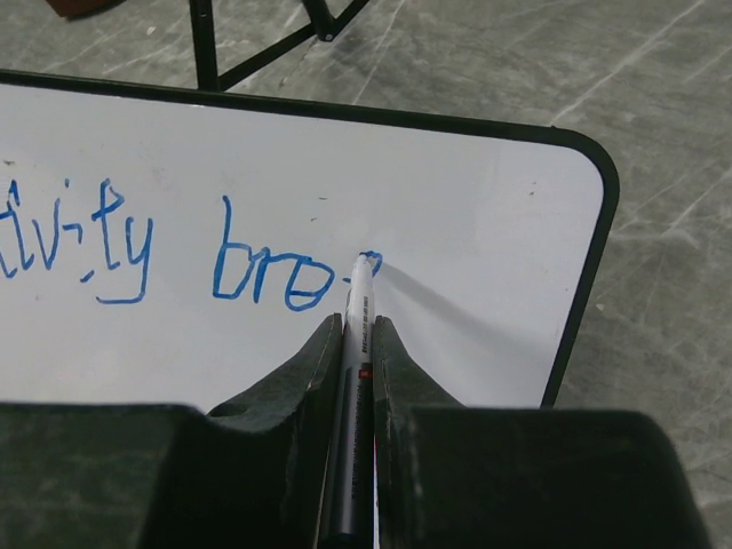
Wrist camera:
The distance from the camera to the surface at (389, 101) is thirty-nine centimetres.
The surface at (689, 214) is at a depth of thirty-one centimetres.
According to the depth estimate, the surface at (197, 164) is nineteen centimetres from the camera.
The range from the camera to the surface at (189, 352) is twenty-three centimetres.
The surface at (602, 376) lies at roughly thirty centimetres from the camera.
